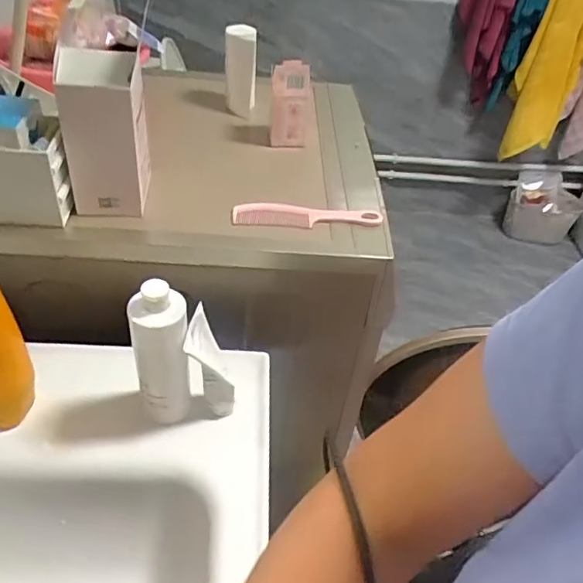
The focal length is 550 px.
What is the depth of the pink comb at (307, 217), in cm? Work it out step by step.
Endpoints: (231, 212), (383, 220)
Physical size: about 21.8 cm
Apparent size = sqrt((383 - 231)^2 + (220 - 212)^2) = 152 px
Depth = focal length * physical size / apparent size = 550 * 21.8 / 152 = 78.9 cm
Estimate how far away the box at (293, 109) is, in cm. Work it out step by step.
Endpoints: (292, 59), (289, 147)
Physical size: about 14.1 cm
Apparent size = sqrt((292 - 289)^2 + (147 - 59)^2) = 88 px
Depth = focal length * physical size / apparent size = 550 * 14.1 / 88 = 88.1 cm
